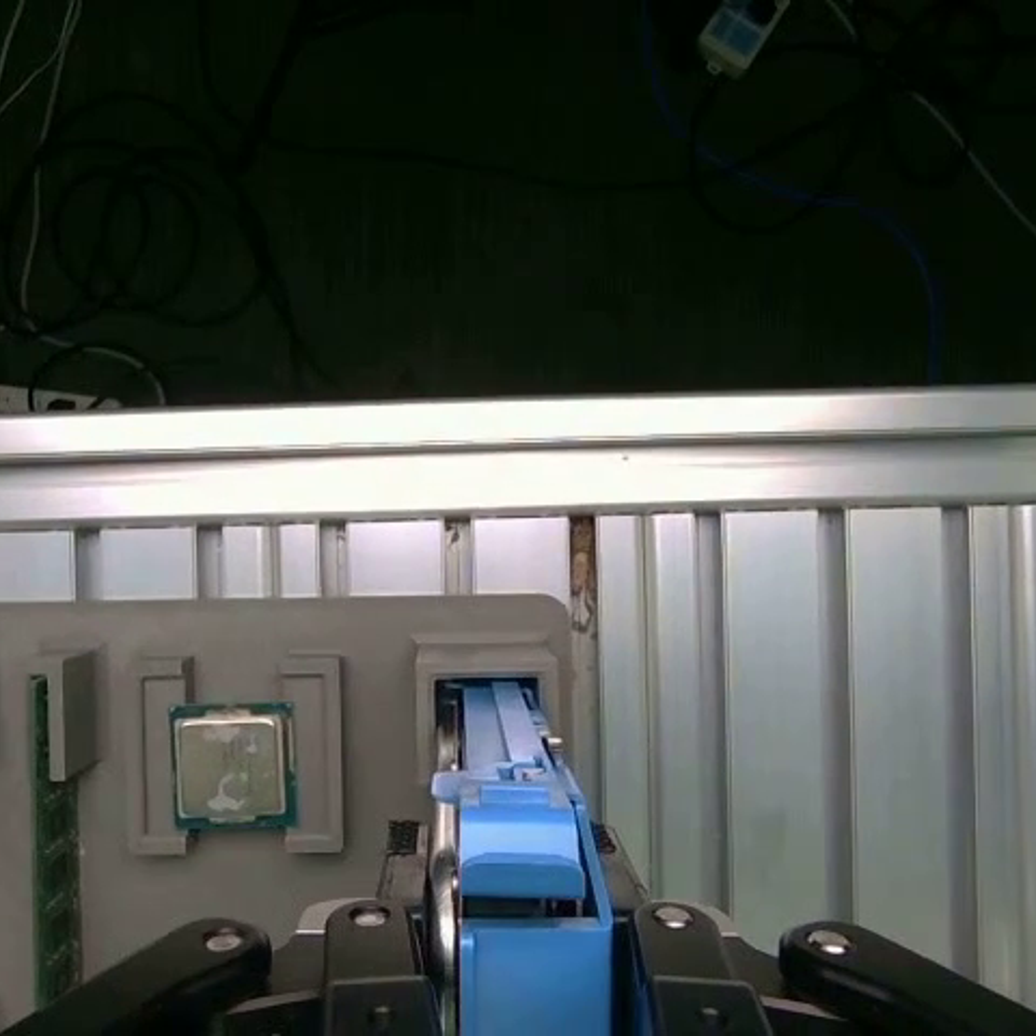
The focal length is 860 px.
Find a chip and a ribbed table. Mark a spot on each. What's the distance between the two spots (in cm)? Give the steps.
Chip: pixel (232, 765), depth ≈ 25.4 cm
Ribbed table: pixel (832, 691), depth ≈ 27.3 cm
Gap across the image ≈ 18.9 cm
Depth gap = 27.3 − 25.4 = 1.9 cm
Distance = √(gap across the image² + depth gap²) = √(18.9² + 1.9²) = 19.0 cm
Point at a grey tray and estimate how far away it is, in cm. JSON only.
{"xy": [361, 650], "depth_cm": 26.5}
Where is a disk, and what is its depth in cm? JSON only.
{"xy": [514, 853], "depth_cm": 11.6}
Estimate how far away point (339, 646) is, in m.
0.26
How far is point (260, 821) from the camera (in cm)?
25.5
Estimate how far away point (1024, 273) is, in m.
1.10
